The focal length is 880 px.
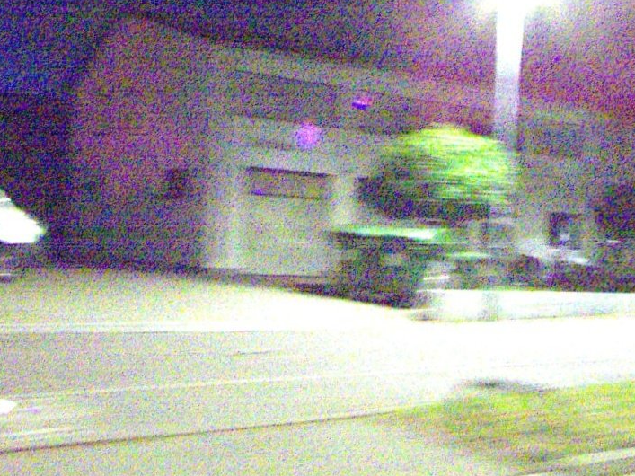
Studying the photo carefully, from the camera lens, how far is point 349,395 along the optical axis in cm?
794

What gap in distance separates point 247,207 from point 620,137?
15801mm

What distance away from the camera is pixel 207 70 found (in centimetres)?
2379

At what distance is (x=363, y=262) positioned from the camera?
17.6 meters

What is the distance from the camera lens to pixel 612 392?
8.56 metres

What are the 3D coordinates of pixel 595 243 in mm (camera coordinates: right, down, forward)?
(9701, 214, 33382)

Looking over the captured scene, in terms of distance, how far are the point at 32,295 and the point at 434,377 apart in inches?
273

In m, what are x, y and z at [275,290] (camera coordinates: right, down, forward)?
(-0.86, 0.99, 17.30)

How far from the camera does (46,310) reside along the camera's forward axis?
11.9 meters

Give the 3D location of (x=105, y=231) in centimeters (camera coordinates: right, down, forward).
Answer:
(-709, -22, 2879)

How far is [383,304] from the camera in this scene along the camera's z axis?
16.2m

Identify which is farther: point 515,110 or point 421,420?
point 515,110

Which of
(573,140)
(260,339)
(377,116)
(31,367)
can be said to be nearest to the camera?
(31,367)

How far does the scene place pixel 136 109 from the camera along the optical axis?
27.2 m

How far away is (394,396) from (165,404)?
7.05 ft

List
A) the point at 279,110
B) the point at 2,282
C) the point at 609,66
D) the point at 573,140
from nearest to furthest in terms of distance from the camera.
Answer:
the point at 2,282 → the point at 279,110 → the point at 573,140 → the point at 609,66

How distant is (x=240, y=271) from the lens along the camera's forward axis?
886 inches

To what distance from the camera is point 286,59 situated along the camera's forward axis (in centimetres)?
2505

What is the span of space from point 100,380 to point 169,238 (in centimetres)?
1759

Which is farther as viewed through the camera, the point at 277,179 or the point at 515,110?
the point at 515,110

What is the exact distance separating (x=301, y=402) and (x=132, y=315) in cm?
514

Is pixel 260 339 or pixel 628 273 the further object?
pixel 628 273

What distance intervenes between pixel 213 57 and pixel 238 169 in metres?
2.98
